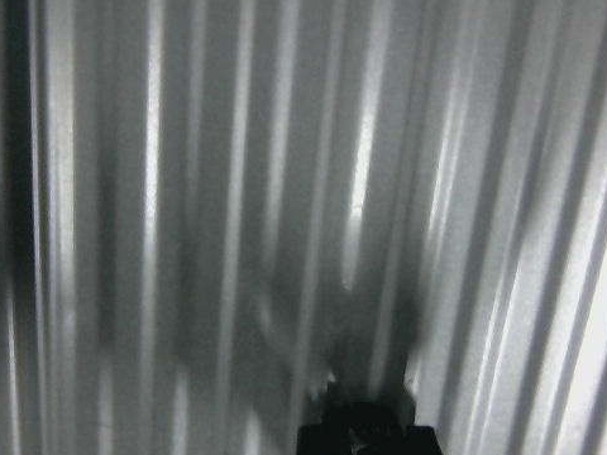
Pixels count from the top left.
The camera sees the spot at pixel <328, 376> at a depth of 16 centimeters.
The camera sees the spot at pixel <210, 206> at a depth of 15 centimeters.
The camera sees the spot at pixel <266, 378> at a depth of 16 centimeters.
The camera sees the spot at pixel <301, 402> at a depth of 16 centimeters.
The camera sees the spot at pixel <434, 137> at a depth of 14 centimeters.
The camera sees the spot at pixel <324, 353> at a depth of 15 centimeters.
